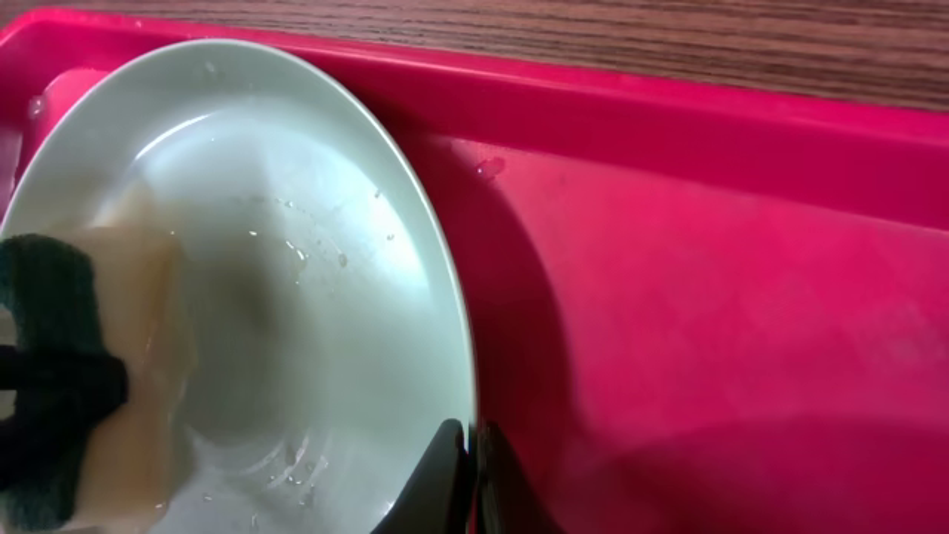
If the hand sits mid-frame, which side of it, right or left, has more room to spare because of the red tray at column 697, row 227?
Left.

To slide the red tray at column 697, row 227 to the horizontal centre of the photo, which way should it move, left or right?
Left.

If someone looks at a mirrored copy of this photo, which side, right or left, should they search for the dark green sponge at column 48, row 276?
Right.

